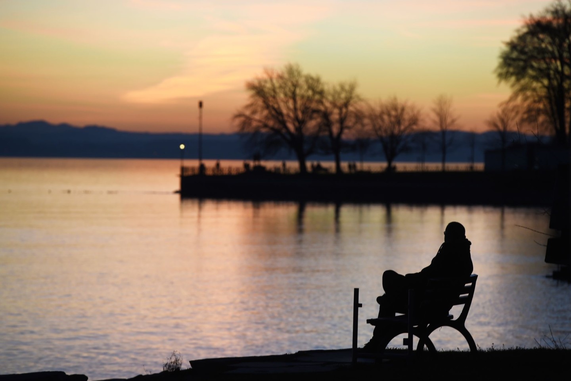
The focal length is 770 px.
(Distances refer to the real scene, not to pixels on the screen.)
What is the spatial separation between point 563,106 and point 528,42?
675 cm

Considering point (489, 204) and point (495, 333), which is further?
point (489, 204)

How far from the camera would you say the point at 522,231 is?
54.8 meters

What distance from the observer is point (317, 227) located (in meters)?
55.0

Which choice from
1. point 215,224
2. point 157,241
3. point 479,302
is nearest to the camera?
point 479,302

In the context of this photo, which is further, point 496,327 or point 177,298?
point 177,298

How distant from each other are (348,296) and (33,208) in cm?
5956

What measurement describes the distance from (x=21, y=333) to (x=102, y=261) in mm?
16611

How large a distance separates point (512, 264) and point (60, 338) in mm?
22946

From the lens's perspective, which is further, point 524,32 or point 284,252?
point 524,32

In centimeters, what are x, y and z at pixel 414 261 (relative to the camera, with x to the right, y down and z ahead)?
(611, 338, 3678)

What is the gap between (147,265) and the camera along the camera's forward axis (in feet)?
118

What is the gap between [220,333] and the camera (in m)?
20.9

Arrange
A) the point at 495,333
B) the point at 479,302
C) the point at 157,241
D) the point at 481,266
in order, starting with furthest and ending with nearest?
the point at 157,241
the point at 481,266
the point at 479,302
the point at 495,333

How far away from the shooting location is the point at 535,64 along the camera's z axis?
2586 inches

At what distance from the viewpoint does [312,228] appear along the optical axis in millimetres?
54375

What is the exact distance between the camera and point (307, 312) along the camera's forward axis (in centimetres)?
2364

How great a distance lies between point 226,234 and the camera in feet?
167

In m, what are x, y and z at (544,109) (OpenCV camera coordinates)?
(22.16, -6.95, 66.31)

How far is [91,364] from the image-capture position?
17516 millimetres

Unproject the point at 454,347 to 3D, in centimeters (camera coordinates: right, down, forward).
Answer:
(428, 397, 1958)

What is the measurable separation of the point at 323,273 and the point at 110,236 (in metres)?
21.6

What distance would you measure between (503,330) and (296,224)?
36452mm
